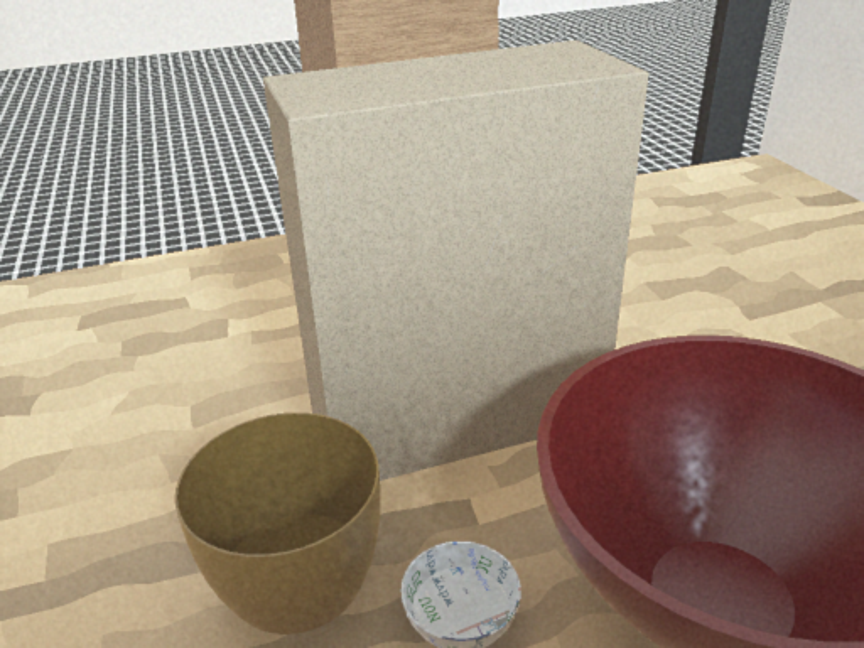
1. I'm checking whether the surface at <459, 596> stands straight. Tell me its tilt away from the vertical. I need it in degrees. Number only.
90
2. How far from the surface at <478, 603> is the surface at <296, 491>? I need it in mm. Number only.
108
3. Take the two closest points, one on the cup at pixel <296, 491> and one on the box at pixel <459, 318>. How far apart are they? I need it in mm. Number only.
12
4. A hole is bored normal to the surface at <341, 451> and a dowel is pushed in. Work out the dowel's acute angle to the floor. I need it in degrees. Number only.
4
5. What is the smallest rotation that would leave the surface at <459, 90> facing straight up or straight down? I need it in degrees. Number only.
2
